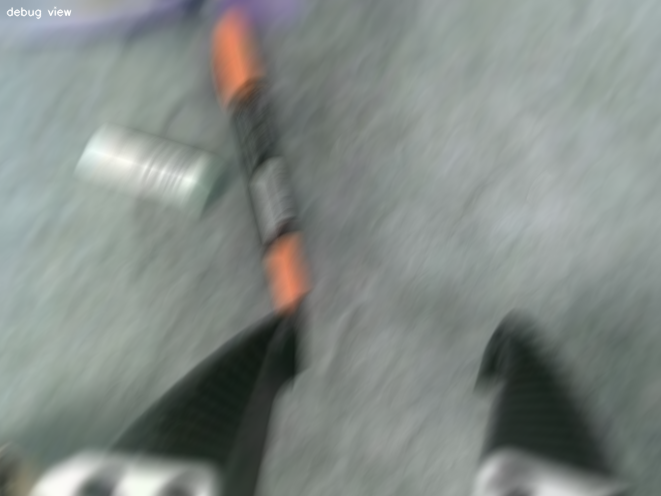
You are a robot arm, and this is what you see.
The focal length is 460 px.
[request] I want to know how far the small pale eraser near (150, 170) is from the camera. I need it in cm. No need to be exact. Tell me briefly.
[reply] Roughly 21 cm.
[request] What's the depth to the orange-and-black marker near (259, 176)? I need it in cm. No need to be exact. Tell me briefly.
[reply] About 21 cm from the camera.
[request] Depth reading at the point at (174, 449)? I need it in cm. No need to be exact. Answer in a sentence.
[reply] I'd say 8 cm.
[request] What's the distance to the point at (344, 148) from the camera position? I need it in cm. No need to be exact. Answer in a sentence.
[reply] I'd say 21 cm.
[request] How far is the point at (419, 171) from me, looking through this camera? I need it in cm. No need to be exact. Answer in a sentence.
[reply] I'd say 20 cm.
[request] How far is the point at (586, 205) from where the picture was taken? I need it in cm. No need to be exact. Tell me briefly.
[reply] 19 cm.
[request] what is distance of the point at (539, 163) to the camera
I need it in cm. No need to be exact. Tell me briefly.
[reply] 20 cm from the camera.
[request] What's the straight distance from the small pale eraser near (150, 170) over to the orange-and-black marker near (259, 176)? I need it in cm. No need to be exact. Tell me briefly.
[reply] roughly 5 cm
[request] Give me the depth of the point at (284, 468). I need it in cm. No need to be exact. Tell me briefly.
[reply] 19 cm, roughly.
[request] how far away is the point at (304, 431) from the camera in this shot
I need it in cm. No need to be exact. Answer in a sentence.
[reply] I'd estimate 19 cm.
